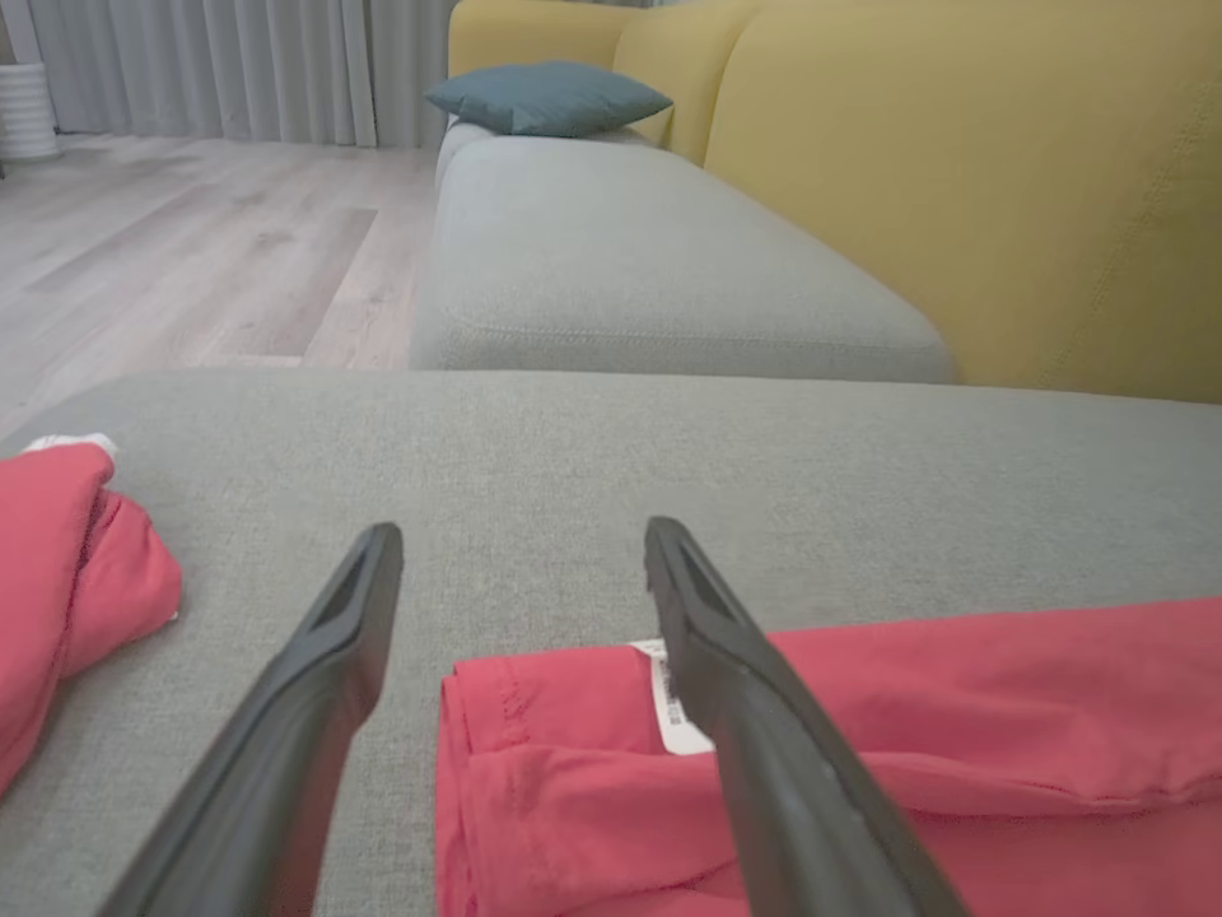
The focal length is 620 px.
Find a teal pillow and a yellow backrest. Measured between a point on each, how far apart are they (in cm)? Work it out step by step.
Teal pillow: at (540, 99), depth ≈ 146.9 cm
Yellow backrest: at (1055, 157), depth ≈ 56.6 cm
Offset in the image plane ≈ 76.5 cm
Depth offset = 146.9 - 56.6 = 90.3 cm
Distance = √(offset in the image plane² + depth offset²) = √(76.5² + 90.3²) = 118.3 cm
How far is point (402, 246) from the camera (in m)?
1.890
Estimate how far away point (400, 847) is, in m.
0.171
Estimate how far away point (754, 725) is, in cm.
6.9
